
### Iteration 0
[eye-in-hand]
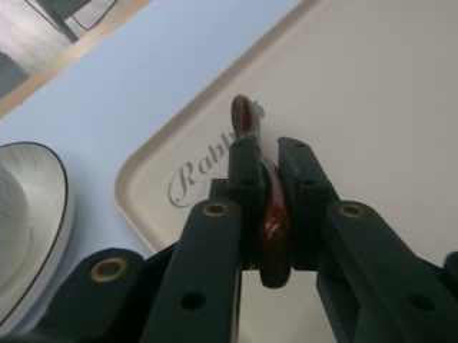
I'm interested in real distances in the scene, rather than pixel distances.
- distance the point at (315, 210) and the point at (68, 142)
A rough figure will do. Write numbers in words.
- two hundred eighty-nine millimetres
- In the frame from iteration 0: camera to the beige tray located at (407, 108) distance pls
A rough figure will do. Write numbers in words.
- one hundred ninety-seven millimetres
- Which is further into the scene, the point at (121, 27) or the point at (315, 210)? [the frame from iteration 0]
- the point at (121, 27)

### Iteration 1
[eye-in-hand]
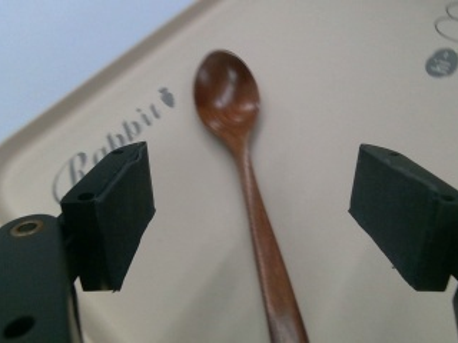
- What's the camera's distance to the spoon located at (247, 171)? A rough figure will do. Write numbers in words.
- one hundred seventy-eight millimetres
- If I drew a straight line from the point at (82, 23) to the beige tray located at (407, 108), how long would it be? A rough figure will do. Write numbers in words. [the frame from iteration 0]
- two thousand four hundred sixty-five millimetres
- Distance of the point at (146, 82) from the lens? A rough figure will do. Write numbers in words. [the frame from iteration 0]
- three hundred nineteen millimetres
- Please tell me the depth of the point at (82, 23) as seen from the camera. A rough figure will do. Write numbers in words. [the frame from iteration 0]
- two thousand one hundred sixty-nine millimetres
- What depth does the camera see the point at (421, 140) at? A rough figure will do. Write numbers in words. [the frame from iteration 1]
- one hundred eighty-three millimetres
